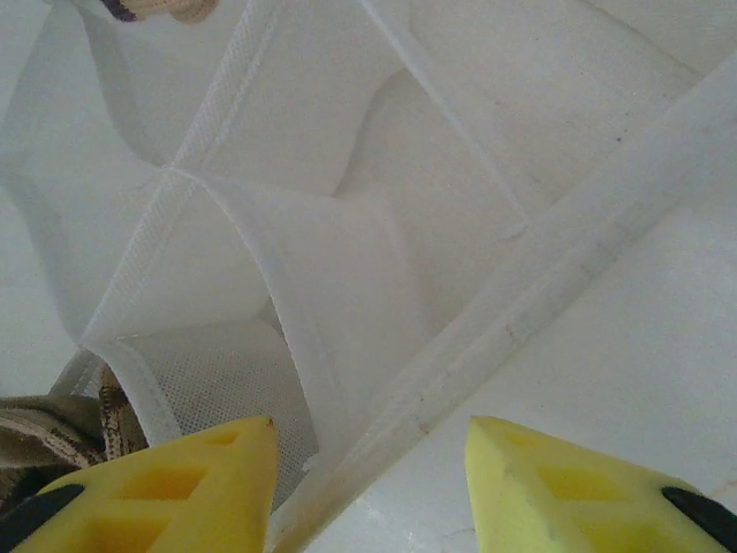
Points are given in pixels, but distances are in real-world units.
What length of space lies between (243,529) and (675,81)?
165mm

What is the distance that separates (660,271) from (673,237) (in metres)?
0.01

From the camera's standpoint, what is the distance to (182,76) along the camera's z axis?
0.764 ft

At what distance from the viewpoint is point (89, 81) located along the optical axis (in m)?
0.27

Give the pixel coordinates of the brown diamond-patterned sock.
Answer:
[46,432]

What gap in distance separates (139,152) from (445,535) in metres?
0.24

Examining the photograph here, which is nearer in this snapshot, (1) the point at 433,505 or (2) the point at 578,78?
(2) the point at 578,78

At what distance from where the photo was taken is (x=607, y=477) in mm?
68

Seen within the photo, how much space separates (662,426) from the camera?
0.14 m

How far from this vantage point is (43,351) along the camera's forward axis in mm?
302

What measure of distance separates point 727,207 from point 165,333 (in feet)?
0.59

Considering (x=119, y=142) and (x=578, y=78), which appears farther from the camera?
(x=119, y=142)

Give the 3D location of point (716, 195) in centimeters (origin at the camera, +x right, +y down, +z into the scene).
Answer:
(10.4, -2.4, 13.3)

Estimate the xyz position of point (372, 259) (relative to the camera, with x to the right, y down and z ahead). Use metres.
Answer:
(0.002, -0.006, 0.167)

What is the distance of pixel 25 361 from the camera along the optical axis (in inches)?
12.29

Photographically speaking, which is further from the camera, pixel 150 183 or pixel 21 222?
pixel 21 222

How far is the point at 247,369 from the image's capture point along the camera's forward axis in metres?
0.15

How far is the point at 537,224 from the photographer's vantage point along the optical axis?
0.486 ft
